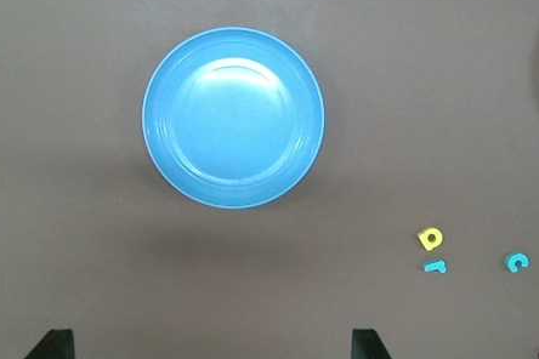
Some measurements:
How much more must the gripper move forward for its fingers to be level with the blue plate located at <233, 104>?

0.372 meters.

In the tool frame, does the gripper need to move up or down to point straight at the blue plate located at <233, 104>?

Up.

